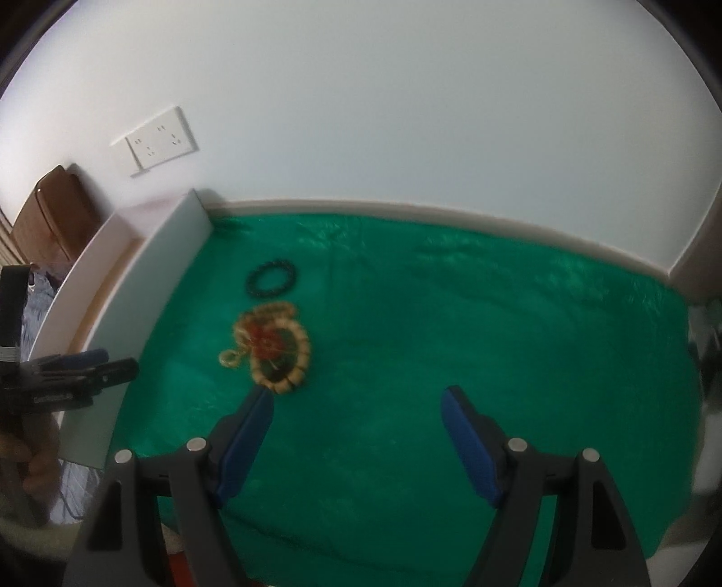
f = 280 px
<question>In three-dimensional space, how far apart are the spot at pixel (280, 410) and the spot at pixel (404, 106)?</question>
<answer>370 mm</answer>
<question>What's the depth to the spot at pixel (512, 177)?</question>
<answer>284 mm</answer>
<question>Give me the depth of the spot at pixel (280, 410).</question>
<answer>277 mm</answer>
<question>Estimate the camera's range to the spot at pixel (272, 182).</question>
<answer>385 mm</answer>
